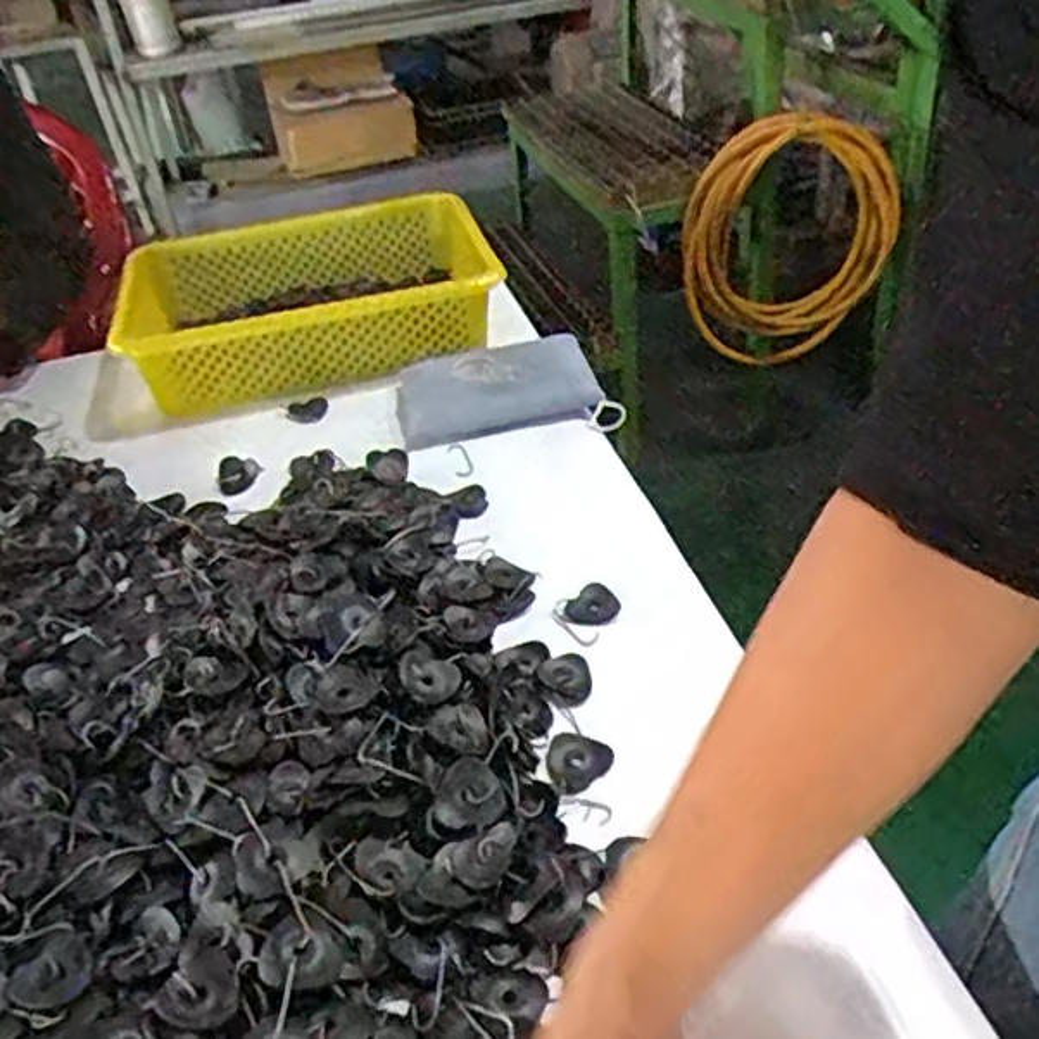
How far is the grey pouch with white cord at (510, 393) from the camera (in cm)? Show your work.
Opposite edges: (400, 429), (623, 407)
Real size ≈ 19.4 cm
Size in pixels = √((623 − 400)² + (429 − 407)²) = 224 px
Focal length ≈ 980 px
Depth = focal length × real size / size in pixels = 980 × 19.4 / 224 = 84.9 cm
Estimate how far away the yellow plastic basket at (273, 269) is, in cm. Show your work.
Opposite edges: (107, 344), (505, 271)
Real size ≈ 40.0 cm
Size in pixels = √((505 − 107)² + (344 − 271)²) = 405 px
Depth = focal length × real size / size in pixels = 980 × 40.0 / 405 = 96.8 cm
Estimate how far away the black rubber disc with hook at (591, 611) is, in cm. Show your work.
Opposite edges: (609, 588), (566, 634)
Real size ≈ 4.1 cm
Size in pixels = √((609 − 566)² + (634 − 588)²) = 63 px
Depth = focal length × real size / size in pixels = 980 × 4.1 / 63 = 63.8 cm
